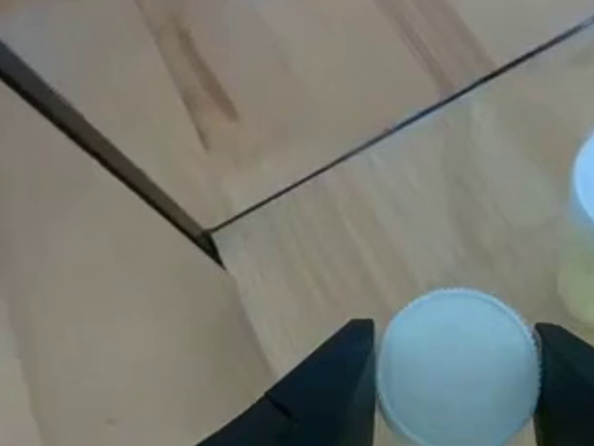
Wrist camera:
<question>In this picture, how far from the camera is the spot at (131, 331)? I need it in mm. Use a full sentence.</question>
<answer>Seen from the camera, the spot at (131, 331) lies at a depth of 245 mm.</answer>
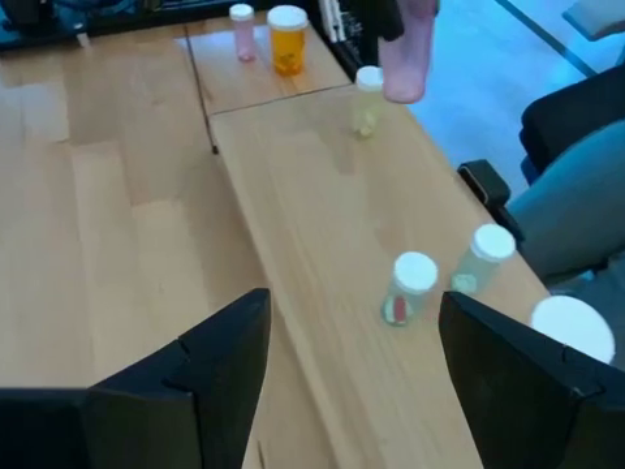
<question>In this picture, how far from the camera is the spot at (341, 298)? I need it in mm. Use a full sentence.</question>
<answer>Seen from the camera, the spot at (341, 298) lies at a depth of 311 mm.</answer>
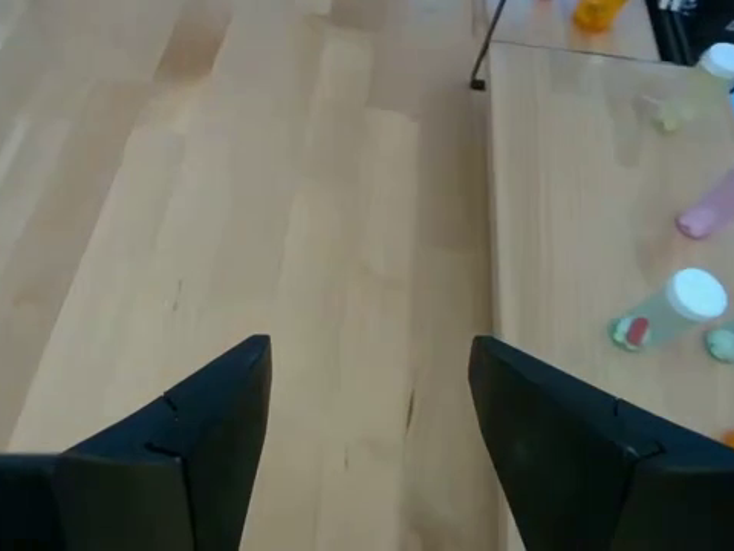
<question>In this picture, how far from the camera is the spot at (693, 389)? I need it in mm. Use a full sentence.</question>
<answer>Seen from the camera, the spot at (693, 389) lies at a depth of 304 mm.</answer>
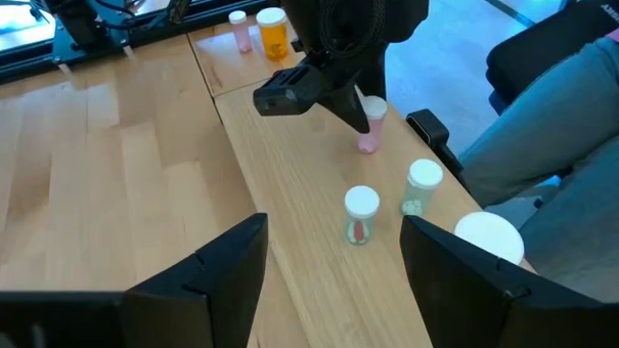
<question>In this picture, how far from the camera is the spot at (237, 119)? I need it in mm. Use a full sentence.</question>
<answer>Seen from the camera, the spot at (237, 119) lies at a depth of 408 mm.</answer>
